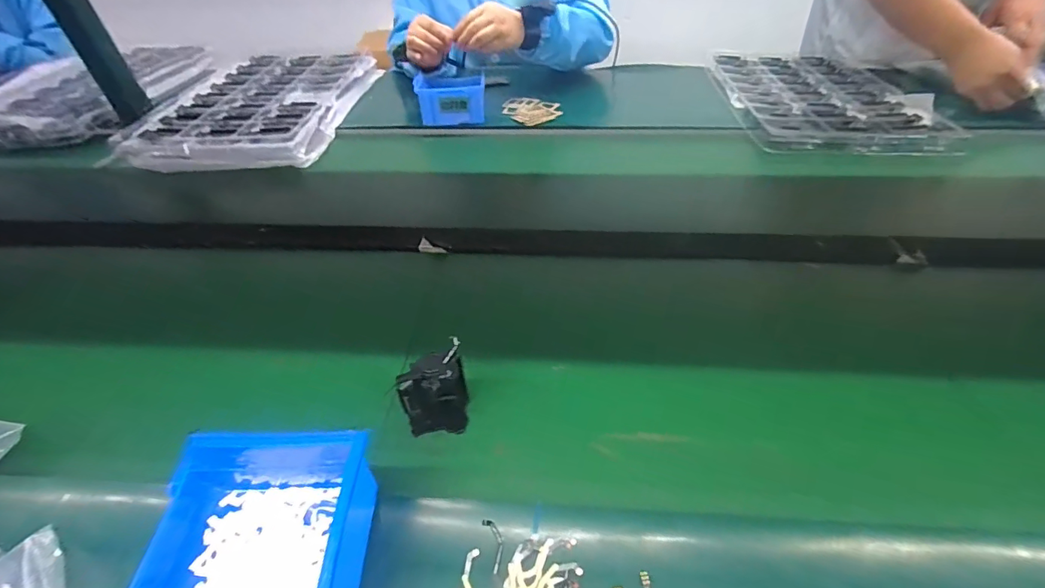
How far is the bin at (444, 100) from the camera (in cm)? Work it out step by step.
Edges: (413, 90), (484, 90)
True size ≈ 13.0 cm
Size in pixels = 484 − 413 = 71 px
Focal length ≈ 450 px
Distance from the camera = focal length × true size ÷ size in pixels = 450 × 13.0 ÷ 71 = 82.4 cm
